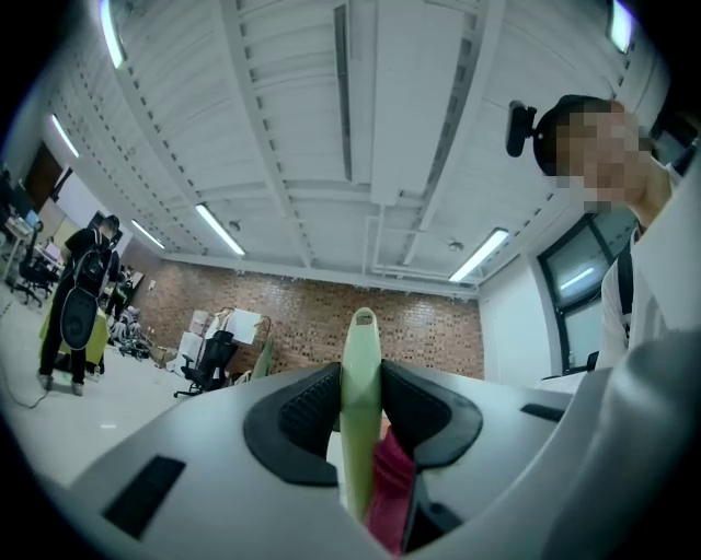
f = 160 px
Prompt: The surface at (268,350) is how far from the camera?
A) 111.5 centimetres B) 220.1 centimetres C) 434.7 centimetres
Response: B) 220.1 centimetres

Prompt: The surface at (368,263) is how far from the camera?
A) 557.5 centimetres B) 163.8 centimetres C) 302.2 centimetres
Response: C) 302.2 centimetres

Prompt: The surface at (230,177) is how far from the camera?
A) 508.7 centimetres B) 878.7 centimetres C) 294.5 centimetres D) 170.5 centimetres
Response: D) 170.5 centimetres

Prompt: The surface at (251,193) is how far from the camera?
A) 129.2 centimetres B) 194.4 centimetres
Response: B) 194.4 centimetres

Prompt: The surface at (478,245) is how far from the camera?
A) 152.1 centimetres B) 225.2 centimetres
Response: B) 225.2 centimetres

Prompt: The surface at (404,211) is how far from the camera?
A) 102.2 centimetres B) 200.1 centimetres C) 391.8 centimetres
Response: B) 200.1 centimetres

